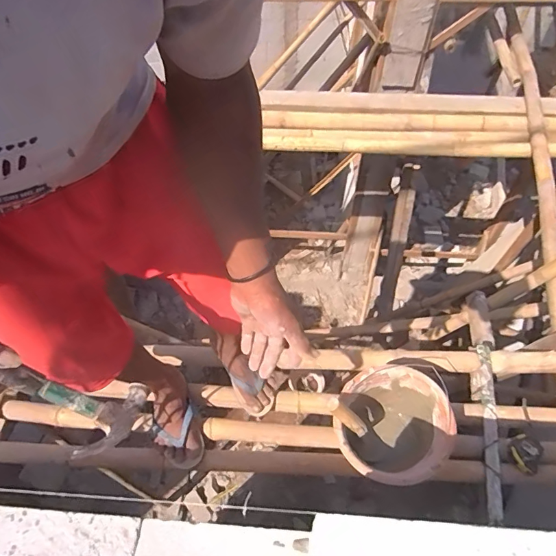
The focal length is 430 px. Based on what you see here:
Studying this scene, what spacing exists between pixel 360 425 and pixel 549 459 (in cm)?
50.0

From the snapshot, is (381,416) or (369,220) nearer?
(381,416)

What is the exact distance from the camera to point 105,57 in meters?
0.250

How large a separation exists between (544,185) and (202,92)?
59.06 inches

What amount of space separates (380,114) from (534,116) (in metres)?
0.592

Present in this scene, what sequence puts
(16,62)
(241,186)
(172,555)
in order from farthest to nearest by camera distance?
(172,555)
(241,186)
(16,62)

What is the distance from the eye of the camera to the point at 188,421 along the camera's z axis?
103.8 centimetres

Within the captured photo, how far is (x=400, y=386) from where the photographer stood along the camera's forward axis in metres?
1.017

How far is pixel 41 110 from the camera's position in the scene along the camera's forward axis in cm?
25.0

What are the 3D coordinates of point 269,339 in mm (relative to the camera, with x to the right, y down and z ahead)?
(-12, 86, 593)

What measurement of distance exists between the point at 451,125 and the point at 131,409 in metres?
1.823

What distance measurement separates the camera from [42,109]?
250 mm

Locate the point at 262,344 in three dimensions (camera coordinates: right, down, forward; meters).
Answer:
(-0.022, 0.094, 0.598)

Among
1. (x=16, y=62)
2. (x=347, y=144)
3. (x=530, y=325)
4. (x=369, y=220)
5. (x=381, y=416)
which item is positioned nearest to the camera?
(x=16, y=62)

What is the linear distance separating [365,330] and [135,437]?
5.632 feet

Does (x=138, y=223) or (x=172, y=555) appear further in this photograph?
(x=172, y=555)

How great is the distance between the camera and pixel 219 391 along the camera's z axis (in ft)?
3.688

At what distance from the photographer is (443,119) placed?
1.861 m

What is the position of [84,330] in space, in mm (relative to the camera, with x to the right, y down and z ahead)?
(-320, 88, 695)

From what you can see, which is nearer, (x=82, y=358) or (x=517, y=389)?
(x=82, y=358)

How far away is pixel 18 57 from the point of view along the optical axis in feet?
0.709

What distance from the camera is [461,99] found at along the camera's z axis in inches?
77.85

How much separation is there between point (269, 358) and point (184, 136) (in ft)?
1.019
